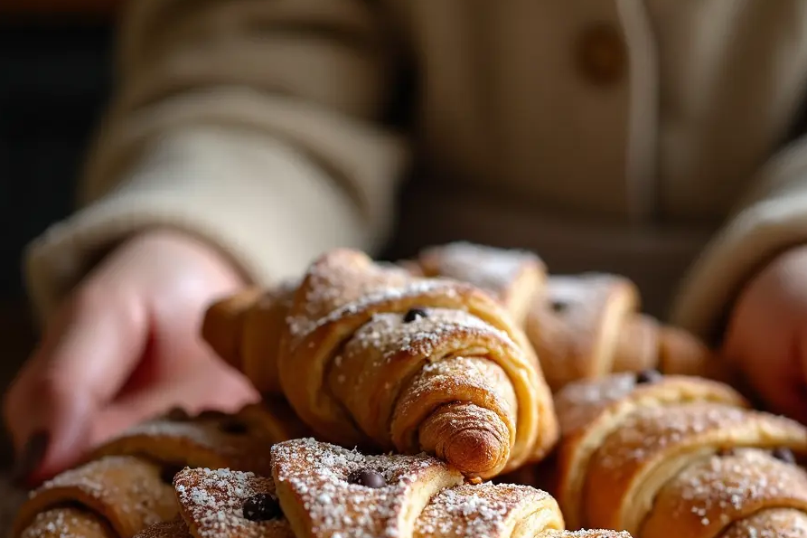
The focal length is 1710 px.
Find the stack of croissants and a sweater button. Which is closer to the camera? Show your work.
Stack of croissants: pixel (418, 502), depth ≈ 38.2 cm
Sweater button: pixel (600, 54), depth ≈ 59.2 cm
Comparison: 38.2 < 59.2
Closer: stack of croissants
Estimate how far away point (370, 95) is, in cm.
66.4
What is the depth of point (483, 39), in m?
0.628
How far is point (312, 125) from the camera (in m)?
0.635
